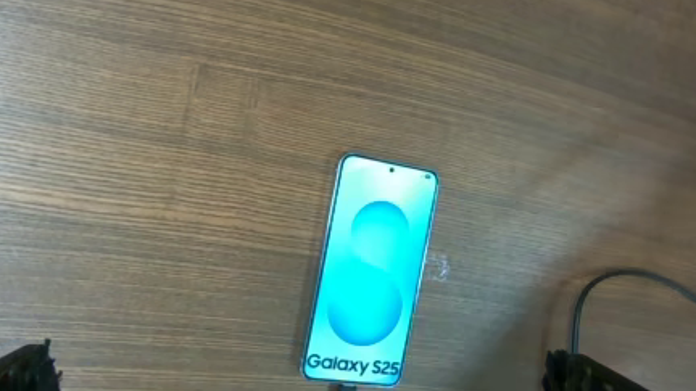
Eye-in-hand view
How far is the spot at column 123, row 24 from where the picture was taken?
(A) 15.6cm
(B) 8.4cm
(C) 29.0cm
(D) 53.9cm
(C)
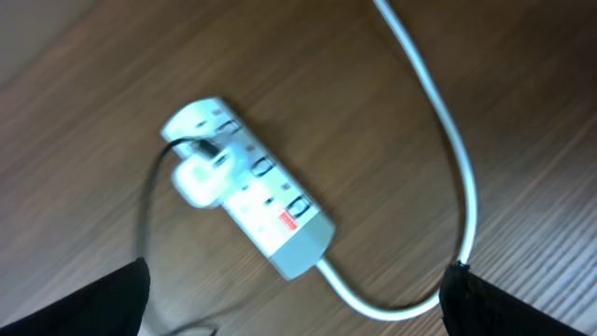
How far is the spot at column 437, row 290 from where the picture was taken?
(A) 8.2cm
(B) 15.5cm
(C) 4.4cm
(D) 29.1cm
(D)
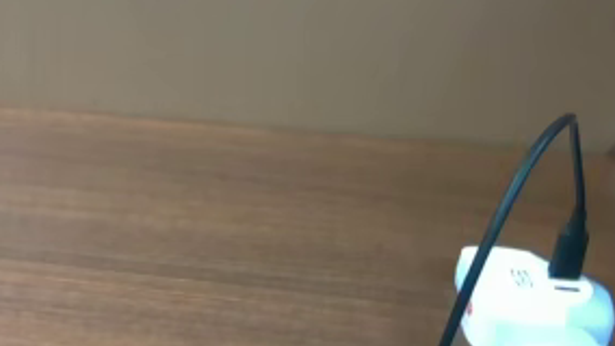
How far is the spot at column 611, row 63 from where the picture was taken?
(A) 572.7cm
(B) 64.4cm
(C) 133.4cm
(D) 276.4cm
(B)
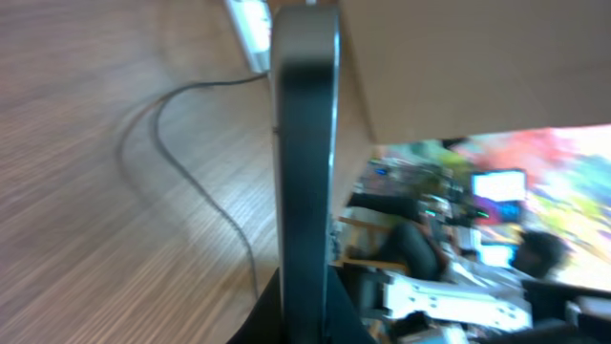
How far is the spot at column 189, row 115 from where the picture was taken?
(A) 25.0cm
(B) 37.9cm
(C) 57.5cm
(B)
